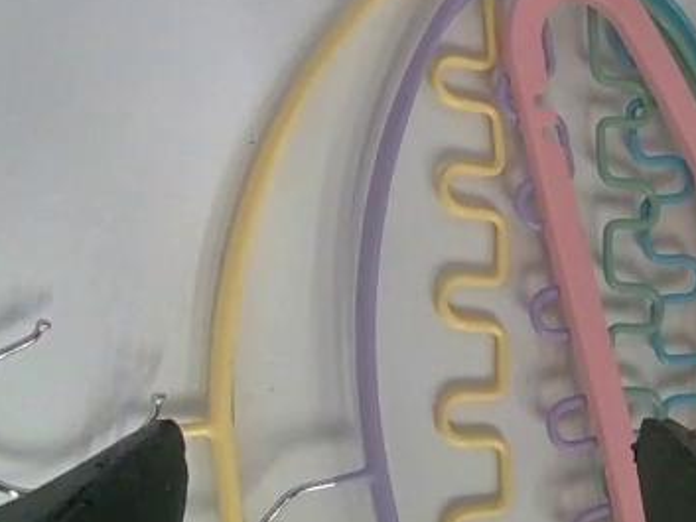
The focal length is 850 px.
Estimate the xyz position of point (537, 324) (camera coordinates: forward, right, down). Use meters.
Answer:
(0.352, 0.080, 0.027)

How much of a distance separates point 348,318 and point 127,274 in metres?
0.083

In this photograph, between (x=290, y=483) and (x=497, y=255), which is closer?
(x=290, y=483)

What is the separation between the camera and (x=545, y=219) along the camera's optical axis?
0.364 m

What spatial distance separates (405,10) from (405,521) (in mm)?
209

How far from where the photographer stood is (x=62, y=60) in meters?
0.304

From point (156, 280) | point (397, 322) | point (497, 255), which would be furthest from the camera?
point (497, 255)

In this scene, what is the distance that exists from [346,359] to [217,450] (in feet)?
0.197

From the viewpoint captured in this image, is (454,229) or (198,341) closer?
(198,341)

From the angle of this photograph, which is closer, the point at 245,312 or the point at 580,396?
the point at 245,312

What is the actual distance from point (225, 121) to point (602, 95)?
0.182 metres

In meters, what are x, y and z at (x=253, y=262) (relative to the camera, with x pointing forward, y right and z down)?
(0.316, -0.034, 0.001)

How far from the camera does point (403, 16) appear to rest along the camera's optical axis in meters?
0.363

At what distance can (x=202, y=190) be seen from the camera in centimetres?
31.4

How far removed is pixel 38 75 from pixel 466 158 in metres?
0.167

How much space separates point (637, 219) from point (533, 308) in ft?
0.259

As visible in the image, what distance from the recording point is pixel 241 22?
33.3 cm

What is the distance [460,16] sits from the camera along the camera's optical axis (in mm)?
374

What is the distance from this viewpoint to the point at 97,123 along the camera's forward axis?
0.997ft

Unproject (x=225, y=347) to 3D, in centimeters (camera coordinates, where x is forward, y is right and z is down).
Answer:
(30.2, -4.2, 3.1)

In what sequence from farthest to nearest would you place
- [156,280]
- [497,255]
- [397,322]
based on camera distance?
[497,255] → [397,322] → [156,280]

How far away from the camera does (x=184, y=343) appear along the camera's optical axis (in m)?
0.300

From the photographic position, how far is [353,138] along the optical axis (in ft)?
1.123
